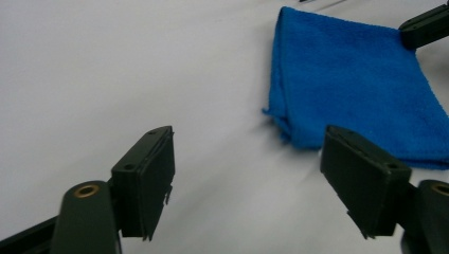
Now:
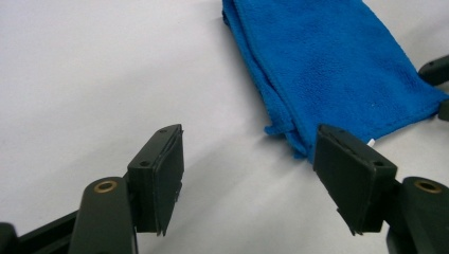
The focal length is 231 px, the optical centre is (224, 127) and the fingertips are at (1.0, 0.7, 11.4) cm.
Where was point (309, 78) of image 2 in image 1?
[319, 93]
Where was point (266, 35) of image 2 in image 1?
[299, 54]
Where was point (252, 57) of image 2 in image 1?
[278, 66]
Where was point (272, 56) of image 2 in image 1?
[295, 69]
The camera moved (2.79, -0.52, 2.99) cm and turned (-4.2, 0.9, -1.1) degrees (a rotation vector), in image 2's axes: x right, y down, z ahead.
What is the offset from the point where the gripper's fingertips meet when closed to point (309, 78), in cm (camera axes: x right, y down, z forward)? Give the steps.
Match in image 1: (319, 93)
Lens distortion: small
Corrected for the turn = (319, 93) rotated by (4.2, -0.9, 1.1) degrees = (317, 78)
Parallax in x = 317 - 309 = 8 px, too small to triangulate
Depth ~ 17.0 cm
Right of the camera = (x - centre x) * depth / focal length = (309 - 224) * 17.0 / 231 = 6.3 cm
Down from the camera = (y - centre y) * depth / focal length = (78 - 127) * 17.0 / 231 = -3.6 cm
Offset = (right, down, depth) - fingertips = (6.3, -3.6, 17.0) - (1.0, 0.7, 11.4) = (5.3, -4.3, 5.6) cm
If I closed now, would that point be between the fingertips? no
